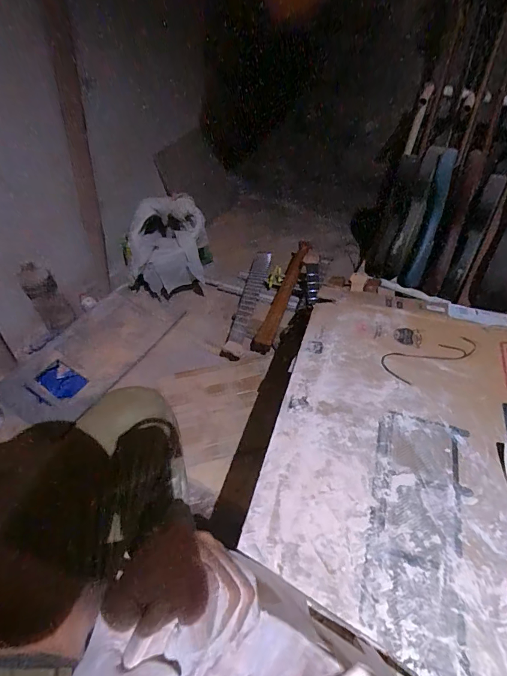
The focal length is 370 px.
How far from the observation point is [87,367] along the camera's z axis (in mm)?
1215

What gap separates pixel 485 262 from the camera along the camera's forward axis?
1.21 meters

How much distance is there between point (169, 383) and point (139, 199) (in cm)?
65.2

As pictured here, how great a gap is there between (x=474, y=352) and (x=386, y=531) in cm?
41.8

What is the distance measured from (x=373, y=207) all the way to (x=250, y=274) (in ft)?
1.88

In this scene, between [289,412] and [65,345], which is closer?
[289,412]

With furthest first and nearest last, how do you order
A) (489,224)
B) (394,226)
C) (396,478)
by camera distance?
1. (394,226)
2. (489,224)
3. (396,478)

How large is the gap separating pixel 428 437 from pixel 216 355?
0.77 metres

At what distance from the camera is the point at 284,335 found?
4.146 feet

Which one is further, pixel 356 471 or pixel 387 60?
pixel 387 60

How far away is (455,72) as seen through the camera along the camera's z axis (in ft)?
3.44

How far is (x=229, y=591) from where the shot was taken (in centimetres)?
20.7

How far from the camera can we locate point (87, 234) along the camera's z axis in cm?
125.4

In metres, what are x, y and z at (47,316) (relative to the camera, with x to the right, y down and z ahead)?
(-0.709, -0.073, 1.271)

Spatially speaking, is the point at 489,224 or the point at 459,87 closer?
the point at 459,87

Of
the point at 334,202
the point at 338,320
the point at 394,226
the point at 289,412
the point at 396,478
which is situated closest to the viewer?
the point at 396,478

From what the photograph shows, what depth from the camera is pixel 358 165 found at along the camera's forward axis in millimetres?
1390

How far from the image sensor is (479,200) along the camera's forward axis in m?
1.18

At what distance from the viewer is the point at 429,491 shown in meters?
0.60

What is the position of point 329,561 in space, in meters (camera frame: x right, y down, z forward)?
(0.111, 0.328, 0.542)

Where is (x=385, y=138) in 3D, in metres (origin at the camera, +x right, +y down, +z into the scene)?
(0.461, -0.698, 1.294)

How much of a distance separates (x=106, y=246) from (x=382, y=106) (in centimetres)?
102.2

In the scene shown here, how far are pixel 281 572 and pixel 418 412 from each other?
0.37 m
